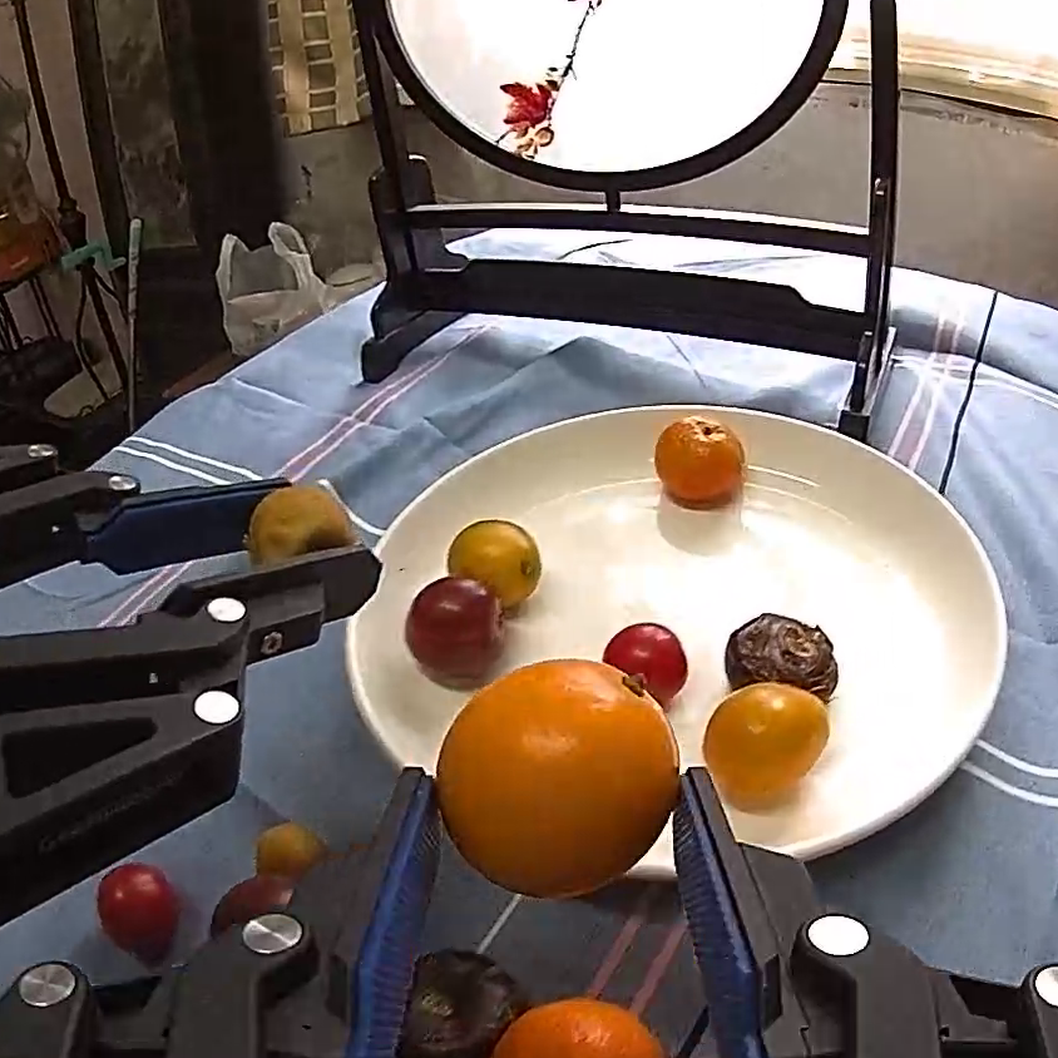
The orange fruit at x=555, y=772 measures 3.6 centimeters across.
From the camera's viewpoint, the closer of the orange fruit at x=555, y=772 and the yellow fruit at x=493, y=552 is the orange fruit.
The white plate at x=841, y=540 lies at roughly 33.3 centimeters from the camera.
